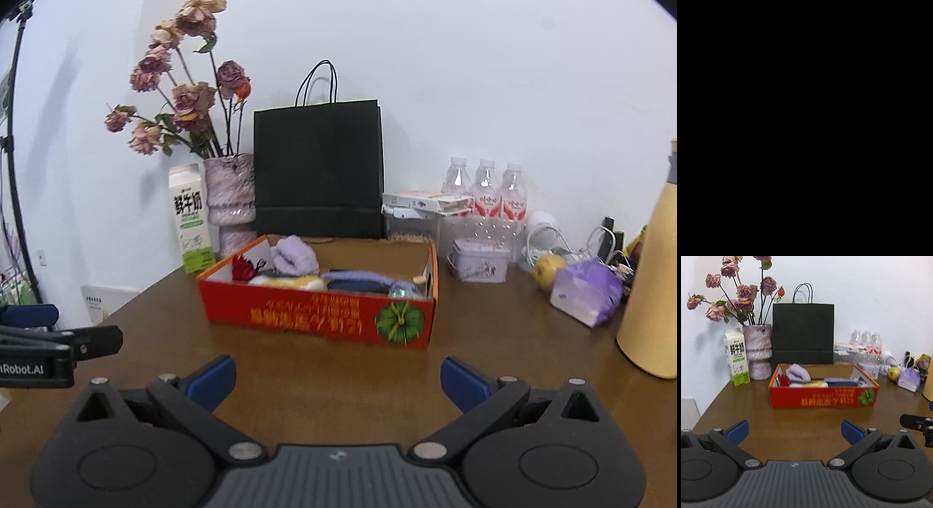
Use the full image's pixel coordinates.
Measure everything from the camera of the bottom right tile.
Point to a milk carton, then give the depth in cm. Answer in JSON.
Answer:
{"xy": [737, 357], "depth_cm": 51.2}

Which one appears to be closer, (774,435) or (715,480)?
(715,480)

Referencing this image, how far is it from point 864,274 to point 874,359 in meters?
0.47

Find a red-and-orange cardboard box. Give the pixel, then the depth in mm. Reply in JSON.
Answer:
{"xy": [823, 398], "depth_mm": 400}

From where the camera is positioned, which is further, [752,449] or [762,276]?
[762,276]

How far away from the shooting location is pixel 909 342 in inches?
28.88

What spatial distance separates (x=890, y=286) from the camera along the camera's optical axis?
0.59m

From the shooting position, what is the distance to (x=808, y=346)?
0.58m

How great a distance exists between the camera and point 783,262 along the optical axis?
0.51 meters

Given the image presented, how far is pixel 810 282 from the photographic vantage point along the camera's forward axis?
0.57 m

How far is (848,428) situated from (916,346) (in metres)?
0.99

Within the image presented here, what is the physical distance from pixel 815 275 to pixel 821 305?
0.684 ft

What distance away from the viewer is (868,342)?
0.68 m

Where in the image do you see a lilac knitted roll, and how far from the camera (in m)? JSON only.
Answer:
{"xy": [797, 372], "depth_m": 0.533}

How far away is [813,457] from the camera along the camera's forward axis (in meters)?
0.26

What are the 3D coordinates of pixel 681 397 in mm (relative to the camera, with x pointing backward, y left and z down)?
(-692, 838, 101)

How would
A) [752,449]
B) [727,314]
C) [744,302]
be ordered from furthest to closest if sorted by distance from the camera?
[727,314] → [744,302] → [752,449]

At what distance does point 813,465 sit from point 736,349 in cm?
54.7

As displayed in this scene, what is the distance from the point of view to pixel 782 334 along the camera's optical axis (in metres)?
0.55

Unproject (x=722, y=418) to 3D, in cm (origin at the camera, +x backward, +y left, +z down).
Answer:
(-34.6, 23.7, 10.4)

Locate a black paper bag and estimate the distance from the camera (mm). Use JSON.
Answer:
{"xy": [803, 333], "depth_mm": 560}
